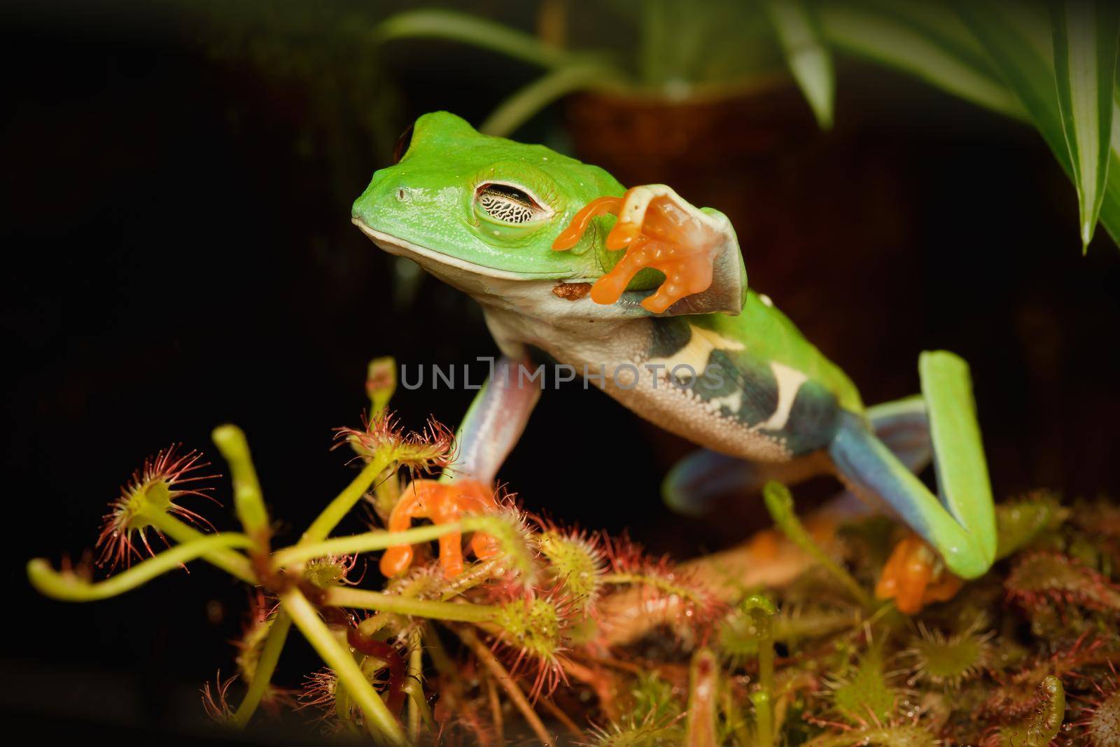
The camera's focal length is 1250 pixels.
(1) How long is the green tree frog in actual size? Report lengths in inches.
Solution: 2.5 in
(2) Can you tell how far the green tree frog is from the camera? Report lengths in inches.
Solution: 4.3 in
